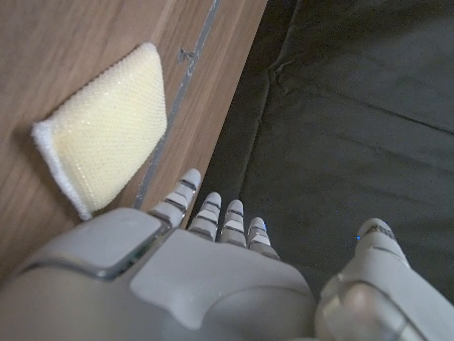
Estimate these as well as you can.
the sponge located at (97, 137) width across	6.6 cm.
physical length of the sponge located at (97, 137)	9.8 cm.
